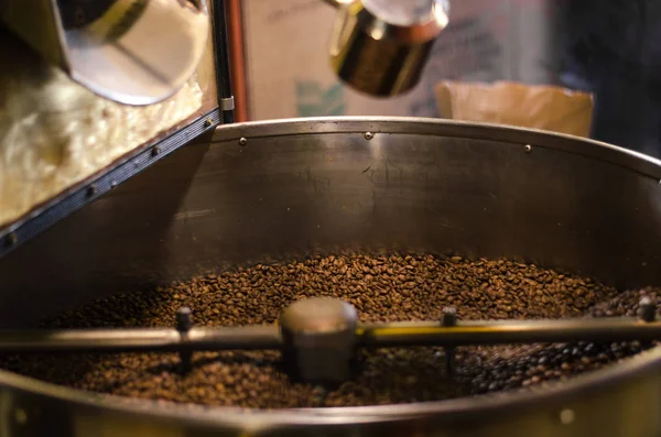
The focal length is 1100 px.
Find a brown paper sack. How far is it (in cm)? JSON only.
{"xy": [517, 106], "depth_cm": 165.6}
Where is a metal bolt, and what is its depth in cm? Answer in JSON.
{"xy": [450, 349], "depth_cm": 106.8}
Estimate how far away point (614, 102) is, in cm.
210.9
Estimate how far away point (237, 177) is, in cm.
129.6
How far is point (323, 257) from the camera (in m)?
1.333
